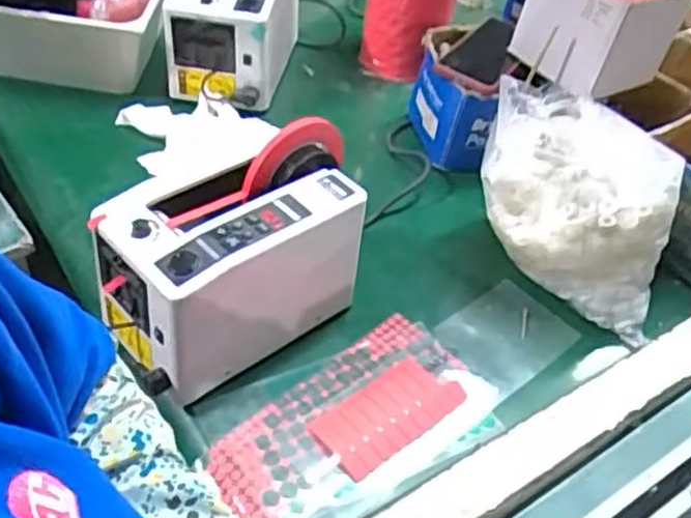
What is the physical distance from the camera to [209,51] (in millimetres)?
952

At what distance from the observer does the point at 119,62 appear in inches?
37.89

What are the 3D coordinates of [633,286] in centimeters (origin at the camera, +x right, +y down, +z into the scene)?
(27.9, 2.6, 73.4)

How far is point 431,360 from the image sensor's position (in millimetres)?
722

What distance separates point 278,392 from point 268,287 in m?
0.11

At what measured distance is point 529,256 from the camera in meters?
0.74

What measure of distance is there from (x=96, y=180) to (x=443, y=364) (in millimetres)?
481

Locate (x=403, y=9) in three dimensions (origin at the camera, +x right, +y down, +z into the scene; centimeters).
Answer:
(7.6, -33.0, 97.4)

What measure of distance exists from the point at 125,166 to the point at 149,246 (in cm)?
35.4

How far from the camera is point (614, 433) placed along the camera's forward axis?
0.68m

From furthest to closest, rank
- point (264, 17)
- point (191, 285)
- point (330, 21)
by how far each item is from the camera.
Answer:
point (330, 21)
point (264, 17)
point (191, 285)

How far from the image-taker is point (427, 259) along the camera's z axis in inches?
33.25

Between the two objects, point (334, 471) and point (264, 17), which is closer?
point (334, 471)

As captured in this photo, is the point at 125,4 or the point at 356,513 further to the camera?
the point at 125,4

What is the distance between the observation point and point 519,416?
687 millimetres

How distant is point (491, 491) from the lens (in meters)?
0.62

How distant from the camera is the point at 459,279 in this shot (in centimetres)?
83.7

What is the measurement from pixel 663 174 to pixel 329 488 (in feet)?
1.41

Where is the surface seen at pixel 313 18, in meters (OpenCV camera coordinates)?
(-0.053, -0.397, 1.204)

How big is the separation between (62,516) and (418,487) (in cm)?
42.1

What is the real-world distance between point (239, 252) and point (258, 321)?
0.320ft

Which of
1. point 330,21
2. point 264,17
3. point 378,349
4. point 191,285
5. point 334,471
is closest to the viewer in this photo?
point 191,285

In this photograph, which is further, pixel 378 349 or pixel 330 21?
pixel 330 21
